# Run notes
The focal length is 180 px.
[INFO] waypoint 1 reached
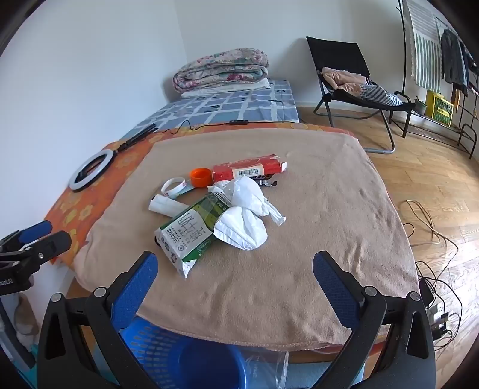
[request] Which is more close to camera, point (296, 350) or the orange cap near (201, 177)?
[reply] Point (296, 350) is closest.
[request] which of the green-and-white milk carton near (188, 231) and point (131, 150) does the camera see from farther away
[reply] Point (131, 150).
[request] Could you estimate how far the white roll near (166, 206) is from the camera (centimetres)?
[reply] Maybe 34.3 centimeters.
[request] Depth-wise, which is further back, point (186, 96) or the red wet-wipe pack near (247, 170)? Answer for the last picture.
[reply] Point (186, 96) sits farther back.
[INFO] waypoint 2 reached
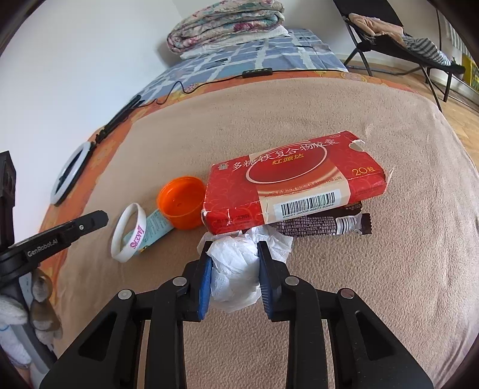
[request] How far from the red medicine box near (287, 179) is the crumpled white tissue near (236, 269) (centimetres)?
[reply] approx 6.6 centimeters
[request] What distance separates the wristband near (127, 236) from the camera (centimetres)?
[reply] Looks like 16.2 centimeters.
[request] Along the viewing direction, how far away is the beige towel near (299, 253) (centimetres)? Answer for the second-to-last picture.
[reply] Looks like 25.3 centimeters.
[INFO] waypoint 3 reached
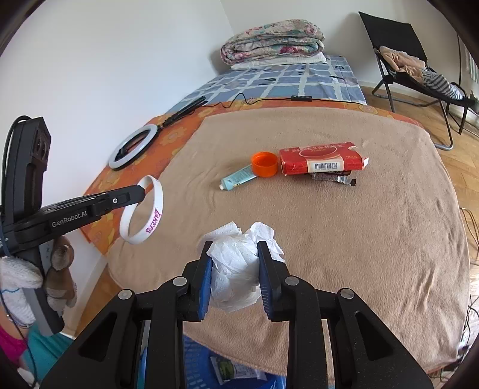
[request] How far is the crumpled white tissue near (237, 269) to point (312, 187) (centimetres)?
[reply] About 22.1 centimeters, straight-line.
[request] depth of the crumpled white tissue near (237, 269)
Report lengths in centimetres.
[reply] Its depth is about 9.8 centimeters.
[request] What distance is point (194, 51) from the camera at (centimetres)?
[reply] Looks like 95.5 centimeters.
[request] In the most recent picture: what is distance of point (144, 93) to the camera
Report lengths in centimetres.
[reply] That's 76.7 centimeters.
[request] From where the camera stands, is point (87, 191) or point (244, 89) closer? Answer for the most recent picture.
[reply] I'd say point (87, 191).
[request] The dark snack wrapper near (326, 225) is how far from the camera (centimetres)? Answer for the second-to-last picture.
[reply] 11.2 centimeters, roughly.
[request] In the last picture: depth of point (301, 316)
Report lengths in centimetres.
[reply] Close to 5.2 centimeters.
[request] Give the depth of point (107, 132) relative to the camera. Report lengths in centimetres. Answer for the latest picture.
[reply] 65.2 centimeters or so.
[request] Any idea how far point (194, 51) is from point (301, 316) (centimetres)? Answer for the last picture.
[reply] I get 143.5 centimeters.
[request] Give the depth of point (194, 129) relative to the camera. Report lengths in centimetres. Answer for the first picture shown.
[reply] Estimated at 65.7 centimeters.
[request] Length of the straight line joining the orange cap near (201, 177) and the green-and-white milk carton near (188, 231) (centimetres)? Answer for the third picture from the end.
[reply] About 16.4 centimeters, straight-line.
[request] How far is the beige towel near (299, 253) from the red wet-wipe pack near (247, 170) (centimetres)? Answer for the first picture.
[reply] About 17.8 centimeters, straight-line.
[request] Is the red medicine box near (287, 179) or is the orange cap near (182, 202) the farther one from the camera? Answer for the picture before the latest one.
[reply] Looks like the orange cap.
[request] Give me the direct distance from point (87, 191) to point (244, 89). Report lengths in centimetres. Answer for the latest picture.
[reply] They're about 84.9 centimeters apart.
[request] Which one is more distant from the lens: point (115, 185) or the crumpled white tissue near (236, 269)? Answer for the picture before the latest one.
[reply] It's point (115, 185).
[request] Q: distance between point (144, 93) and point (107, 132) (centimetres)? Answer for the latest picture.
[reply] ~29.2 centimeters
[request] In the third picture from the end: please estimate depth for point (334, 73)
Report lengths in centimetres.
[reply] Close to 95.1 centimeters.
